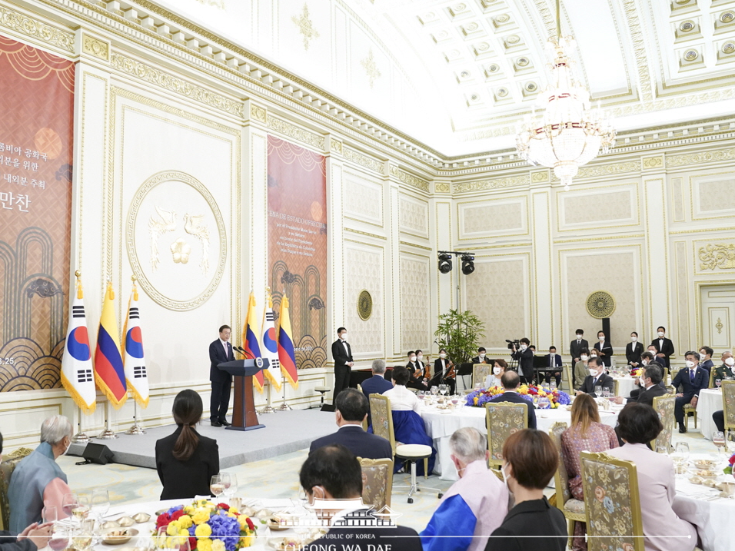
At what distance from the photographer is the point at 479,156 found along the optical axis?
15923 mm

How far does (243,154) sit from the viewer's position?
10.4 meters

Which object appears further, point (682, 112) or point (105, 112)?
point (682, 112)

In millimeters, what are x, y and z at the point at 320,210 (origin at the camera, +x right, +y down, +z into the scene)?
(-925, -1273, 12133)

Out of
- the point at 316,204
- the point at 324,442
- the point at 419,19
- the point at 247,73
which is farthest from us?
the point at 419,19

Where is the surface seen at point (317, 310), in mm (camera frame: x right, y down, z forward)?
(-967, 672, 11873)

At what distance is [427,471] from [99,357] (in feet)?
14.0

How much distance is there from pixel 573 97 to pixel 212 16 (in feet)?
18.6

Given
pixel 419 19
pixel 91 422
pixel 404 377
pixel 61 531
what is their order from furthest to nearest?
1. pixel 419 19
2. pixel 91 422
3. pixel 404 377
4. pixel 61 531

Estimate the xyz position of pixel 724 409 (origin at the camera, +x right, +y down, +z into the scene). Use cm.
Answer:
(435, 164, 769)

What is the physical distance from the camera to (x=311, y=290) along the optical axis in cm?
1174

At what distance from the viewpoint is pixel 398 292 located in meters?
14.4

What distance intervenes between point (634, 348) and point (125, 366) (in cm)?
1059

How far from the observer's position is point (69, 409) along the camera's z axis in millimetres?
7382

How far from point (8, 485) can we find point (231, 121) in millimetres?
8119

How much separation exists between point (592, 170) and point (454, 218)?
11.8 ft

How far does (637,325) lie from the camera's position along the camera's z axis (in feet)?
47.2

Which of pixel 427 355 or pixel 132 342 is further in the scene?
pixel 427 355

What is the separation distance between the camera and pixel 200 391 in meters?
9.23

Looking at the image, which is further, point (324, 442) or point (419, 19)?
point (419, 19)

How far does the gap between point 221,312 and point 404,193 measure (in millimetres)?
6964

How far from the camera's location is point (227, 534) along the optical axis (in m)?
2.22

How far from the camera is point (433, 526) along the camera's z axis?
2.60 metres
